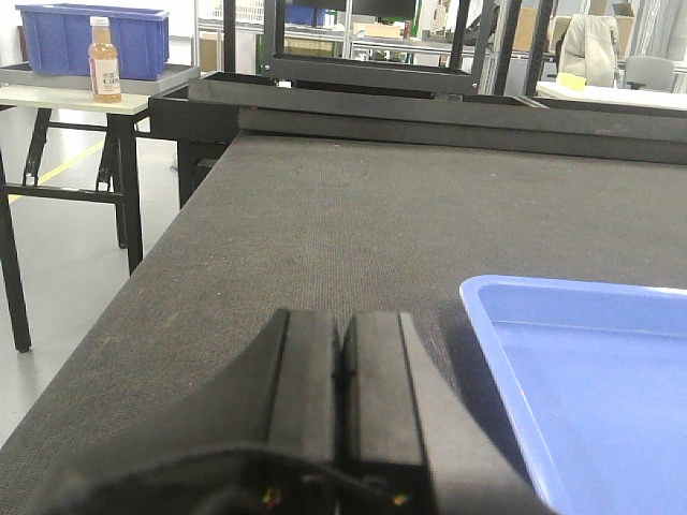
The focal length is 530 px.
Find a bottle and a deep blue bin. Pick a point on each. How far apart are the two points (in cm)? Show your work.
Bottle: at (103, 59), depth: about 118.6 cm
Deep blue bin: at (59, 45), depth: about 123.5 cm
Gap in the image plane: about 13.1 cm
Depth gap = 123.5 - 118.6 = 4.9 cm
Straight-line distance = sqrt(gap in the image plane^2 + depth gap^2) = sqrt(13.1^2 + 4.9^2) = 14.0 cm
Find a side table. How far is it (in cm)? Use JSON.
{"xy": [75, 97], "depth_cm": 121.2}
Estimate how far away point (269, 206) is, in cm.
61.6
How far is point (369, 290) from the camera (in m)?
0.443
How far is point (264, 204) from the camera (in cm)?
62.2
